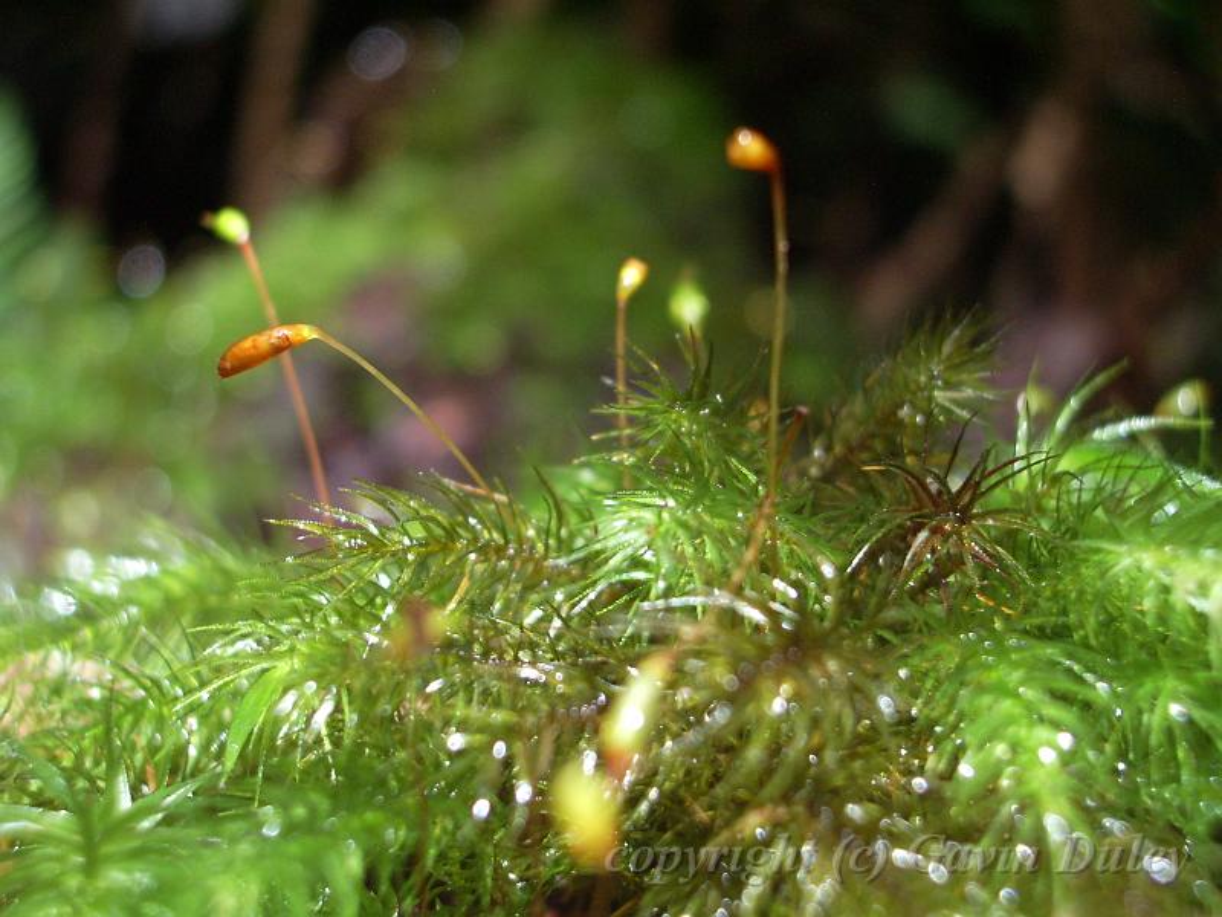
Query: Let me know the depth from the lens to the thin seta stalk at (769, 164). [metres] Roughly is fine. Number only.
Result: 0.07
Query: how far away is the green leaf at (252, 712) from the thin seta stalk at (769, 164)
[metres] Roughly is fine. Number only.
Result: 0.03
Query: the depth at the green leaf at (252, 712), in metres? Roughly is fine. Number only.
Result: 0.06
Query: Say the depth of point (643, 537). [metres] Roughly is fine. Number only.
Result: 0.06
